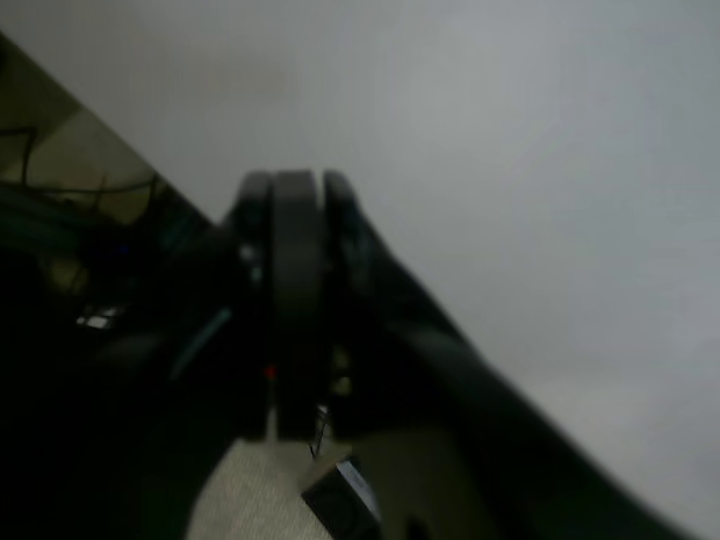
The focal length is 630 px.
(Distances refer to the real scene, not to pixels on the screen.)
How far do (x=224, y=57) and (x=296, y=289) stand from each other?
14.9 cm

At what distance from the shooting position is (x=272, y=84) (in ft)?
0.70

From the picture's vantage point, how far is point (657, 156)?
0.19m

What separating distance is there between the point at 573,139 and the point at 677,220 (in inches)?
1.43

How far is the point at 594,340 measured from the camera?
18.6 centimetres

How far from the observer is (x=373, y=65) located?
0.21 meters

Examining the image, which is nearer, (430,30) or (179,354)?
(179,354)

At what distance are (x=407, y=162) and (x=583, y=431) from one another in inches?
3.66

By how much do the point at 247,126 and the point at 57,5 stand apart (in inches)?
3.73

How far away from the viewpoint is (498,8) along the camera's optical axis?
0.20 meters

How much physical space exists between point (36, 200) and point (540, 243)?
23.03 inches

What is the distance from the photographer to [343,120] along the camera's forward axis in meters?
0.21

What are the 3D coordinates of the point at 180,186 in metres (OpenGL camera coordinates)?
(-0.062, 0.029, -0.209)

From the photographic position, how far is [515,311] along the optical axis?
0.19 metres

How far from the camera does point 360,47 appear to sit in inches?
8.27

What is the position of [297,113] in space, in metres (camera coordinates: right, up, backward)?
(-0.021, 0.053, -0.209)

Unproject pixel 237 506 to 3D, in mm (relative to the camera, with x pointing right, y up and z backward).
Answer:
(-205, -390, -1036)

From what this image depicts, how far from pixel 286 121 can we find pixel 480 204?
0.227 ft

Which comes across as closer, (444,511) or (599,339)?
(444,511)

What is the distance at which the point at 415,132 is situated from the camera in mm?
203

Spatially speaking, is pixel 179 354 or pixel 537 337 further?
pixel 537 337
